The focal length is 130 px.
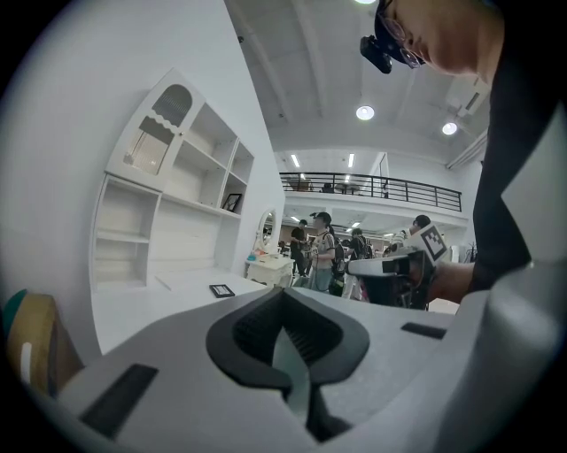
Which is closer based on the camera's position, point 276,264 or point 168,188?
point 168,188

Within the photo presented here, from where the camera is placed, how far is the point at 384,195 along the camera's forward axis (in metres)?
4.325

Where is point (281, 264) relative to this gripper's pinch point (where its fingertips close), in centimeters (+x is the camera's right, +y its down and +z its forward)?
(-3.3, 52.0, 178.8)

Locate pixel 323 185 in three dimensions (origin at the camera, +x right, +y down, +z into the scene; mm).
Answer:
(1632, -1620, 5110)

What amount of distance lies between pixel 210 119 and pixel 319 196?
429.3cm

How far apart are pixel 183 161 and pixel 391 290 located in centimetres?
125.6

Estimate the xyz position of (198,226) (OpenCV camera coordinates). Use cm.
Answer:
(-71.3, 1.1, 101.5)

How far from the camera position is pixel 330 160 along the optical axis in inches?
205.05

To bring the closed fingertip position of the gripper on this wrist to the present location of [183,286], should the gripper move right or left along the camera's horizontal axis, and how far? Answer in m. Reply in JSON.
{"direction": "left", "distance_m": 0.599}

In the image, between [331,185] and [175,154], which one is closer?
[175,154]

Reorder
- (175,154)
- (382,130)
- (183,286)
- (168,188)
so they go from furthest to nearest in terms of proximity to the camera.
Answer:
(382,130)
(168,188)
(183,286)
(175,154)

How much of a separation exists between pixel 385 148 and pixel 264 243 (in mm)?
5361

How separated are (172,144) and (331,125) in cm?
531.5

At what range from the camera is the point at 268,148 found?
202.1cm

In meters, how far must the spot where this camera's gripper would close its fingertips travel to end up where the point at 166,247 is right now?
1.060

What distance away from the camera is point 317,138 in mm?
4417

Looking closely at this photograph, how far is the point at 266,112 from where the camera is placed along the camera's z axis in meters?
4.034

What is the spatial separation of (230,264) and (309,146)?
5.036m

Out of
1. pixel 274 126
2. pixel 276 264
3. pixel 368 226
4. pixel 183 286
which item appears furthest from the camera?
pixel 368 226

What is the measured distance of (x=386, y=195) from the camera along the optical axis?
426.6 cm

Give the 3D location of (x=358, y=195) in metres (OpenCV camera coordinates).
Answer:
(2.669, -1.056, 4.322)

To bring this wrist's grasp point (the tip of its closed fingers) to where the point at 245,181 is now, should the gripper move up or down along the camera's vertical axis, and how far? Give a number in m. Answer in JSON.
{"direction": "up", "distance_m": 0.471}

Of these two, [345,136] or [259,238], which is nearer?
[259,238]

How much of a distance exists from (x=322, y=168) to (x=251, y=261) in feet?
17.100

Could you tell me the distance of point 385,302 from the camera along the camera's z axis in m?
0.194

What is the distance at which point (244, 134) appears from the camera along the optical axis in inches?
54.54

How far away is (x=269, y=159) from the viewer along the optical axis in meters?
2.118
